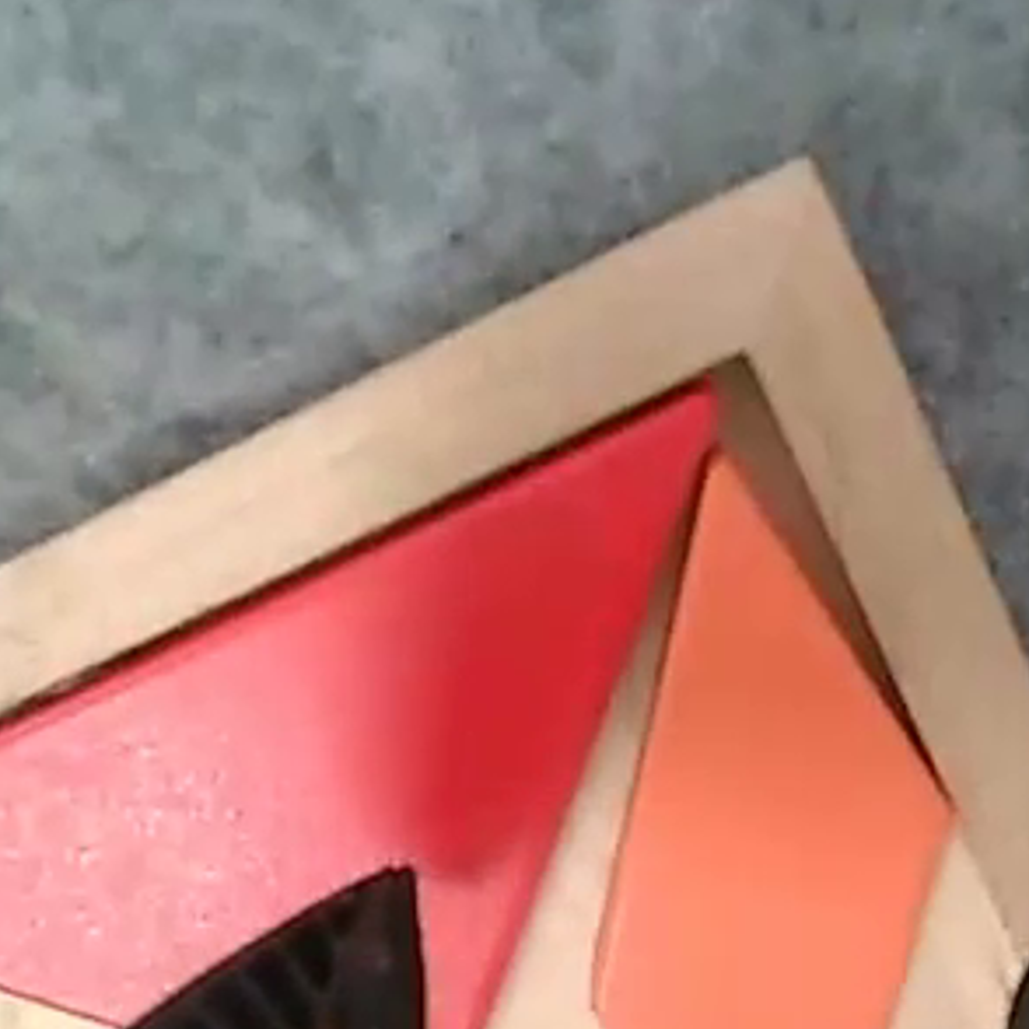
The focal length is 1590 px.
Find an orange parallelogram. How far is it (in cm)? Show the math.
Pixel: (775, 852)
Edge pixels: (620, 837), (923, 907)
Span in the image = √((923 - 620)² + (907 - 837)²) = 311 px
True span ≈ 2.7 cm
Depth = focal length · true span / span in the image = 1590 · 2.7 / 311 = 13.8 cm
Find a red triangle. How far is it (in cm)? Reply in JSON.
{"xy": [306, 733], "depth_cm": 13.4}
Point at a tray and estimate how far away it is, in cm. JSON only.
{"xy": [201, 551], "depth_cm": 13.0}
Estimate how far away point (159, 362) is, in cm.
13.2
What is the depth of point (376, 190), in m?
0.126
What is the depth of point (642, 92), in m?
0.122
